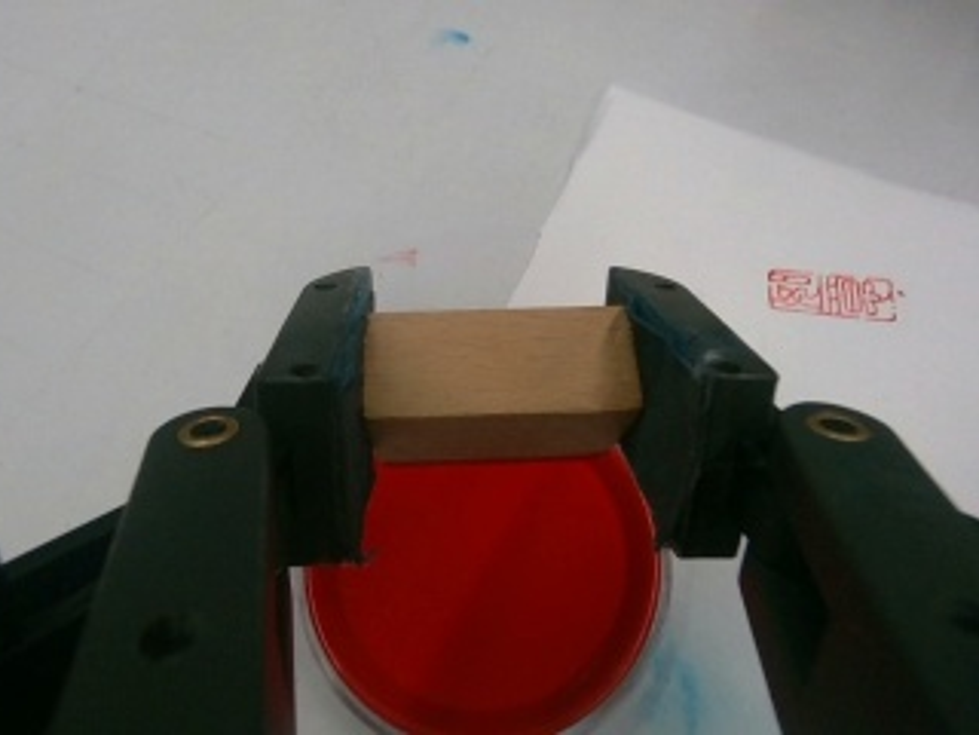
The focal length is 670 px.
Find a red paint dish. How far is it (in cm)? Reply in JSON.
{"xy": [484, 626], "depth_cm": 13.7}
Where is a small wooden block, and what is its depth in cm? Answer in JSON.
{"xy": [494, 384], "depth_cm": 8.4}
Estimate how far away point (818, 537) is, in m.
0.06
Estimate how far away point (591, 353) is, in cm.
8.7
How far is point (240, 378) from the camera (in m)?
0.18
